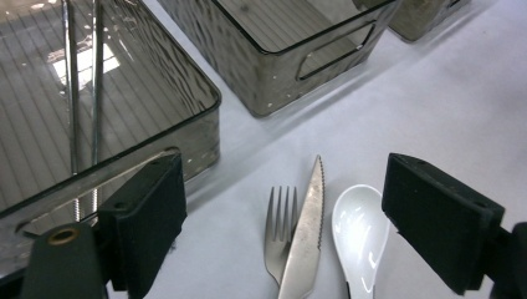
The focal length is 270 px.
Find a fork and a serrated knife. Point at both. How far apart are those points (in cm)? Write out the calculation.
Fork: pixel (280, 226), depth: about 19.6 cm
Serrated knife: pixel (298, 277), depth: about 17.9 cm
Difference in the image plane: about 3.2 cm
Depth difference = 19.6 - 17.9 = 1.7 cm
Distance = sqrt(difference in the image plane^2 + depth difference^2) = sqrt(3.2^2 + 1.7^2) = 3.6 cm
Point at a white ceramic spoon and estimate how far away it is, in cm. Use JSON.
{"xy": [361, 222], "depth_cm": 20.5}
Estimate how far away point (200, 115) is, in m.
0.147
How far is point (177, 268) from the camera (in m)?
0.178
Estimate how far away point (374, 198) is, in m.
0.208
